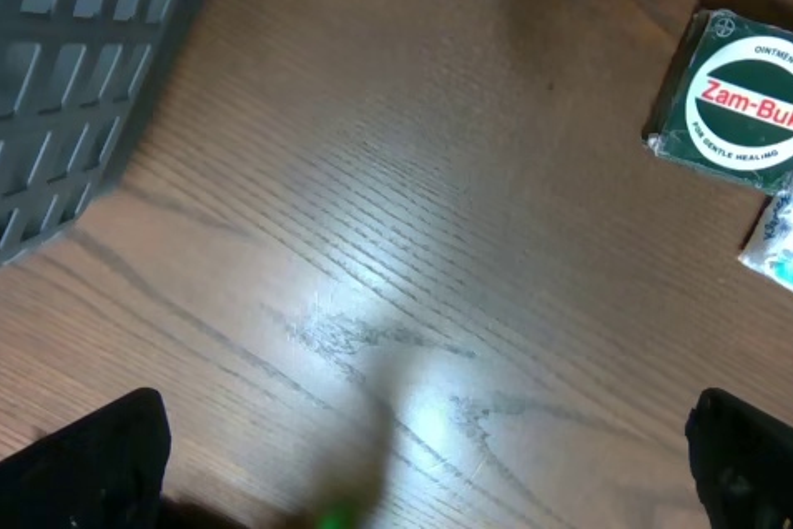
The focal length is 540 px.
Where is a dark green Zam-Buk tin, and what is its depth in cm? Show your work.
Location: (748, 93)
Endpoints: (725, 176), (775, 26)
Span in the image = sqrt((775 - 725)^2 + (176 - 26)^2) = 158 px
Actual span: about 6.4 cm
Distance from the camera = focal length * actual span / span in the image = 540 * 6.4 / 158 = 21.9 cm
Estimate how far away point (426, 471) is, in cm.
32.7
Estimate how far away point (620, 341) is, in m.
0.29
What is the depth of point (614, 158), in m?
0.27
